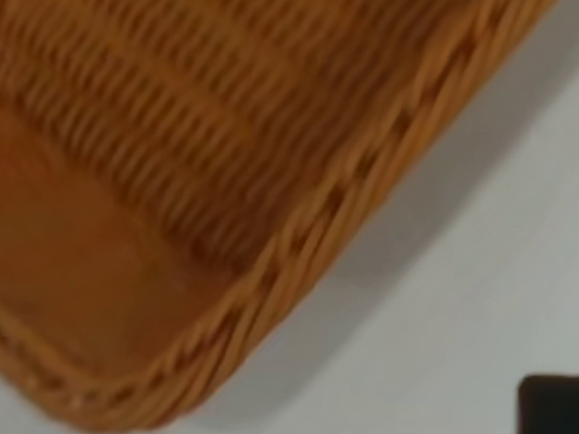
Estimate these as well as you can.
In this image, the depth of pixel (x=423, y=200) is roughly 0.458 m.
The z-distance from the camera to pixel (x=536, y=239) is 0.440 m.
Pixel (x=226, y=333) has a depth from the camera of 0.373 m.
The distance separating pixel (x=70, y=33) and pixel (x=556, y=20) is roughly 0.182 m.
